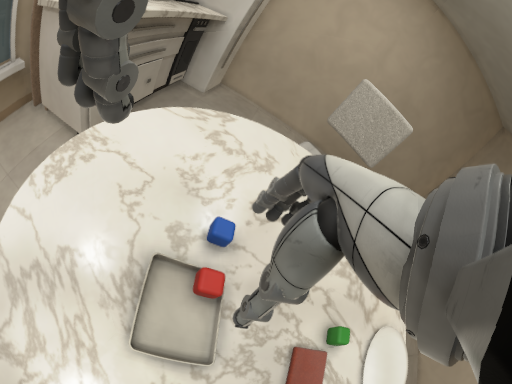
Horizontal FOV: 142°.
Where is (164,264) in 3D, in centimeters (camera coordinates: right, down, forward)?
(-14.1, 11.2, 28.3)

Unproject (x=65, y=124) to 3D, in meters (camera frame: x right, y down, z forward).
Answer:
(-1.402, -0.497, 1.002)

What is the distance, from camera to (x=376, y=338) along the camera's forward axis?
1.250 ft

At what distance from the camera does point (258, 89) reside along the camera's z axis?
2455mm

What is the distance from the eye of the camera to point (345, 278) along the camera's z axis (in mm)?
471

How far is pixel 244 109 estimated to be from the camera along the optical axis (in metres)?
2.346

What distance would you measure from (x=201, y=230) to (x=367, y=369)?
510 mm

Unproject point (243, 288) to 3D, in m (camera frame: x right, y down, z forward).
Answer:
(-0.022, 0.167, 0.331)

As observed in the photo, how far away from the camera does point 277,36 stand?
193.2 cm

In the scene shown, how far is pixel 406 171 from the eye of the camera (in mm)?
2636

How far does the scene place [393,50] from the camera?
5.377 ft

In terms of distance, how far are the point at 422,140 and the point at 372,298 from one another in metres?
2.902

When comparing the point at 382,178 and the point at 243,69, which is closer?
the point at 382,178

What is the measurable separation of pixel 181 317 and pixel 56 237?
0.229 meters

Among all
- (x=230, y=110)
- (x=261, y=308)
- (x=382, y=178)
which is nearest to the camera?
(x=382, y=178)

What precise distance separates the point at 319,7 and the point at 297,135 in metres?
1.704

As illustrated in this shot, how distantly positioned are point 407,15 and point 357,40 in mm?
779

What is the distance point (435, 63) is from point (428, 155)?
4.555 feet

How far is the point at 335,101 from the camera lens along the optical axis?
2.311m

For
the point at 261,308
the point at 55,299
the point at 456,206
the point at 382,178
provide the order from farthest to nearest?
the point at 55,299 > the point at 261,308 > the point at 382,178 > the point at 456,206

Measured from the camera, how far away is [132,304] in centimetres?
22.5

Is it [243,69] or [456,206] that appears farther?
[243,69]

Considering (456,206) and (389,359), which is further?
(389,359)
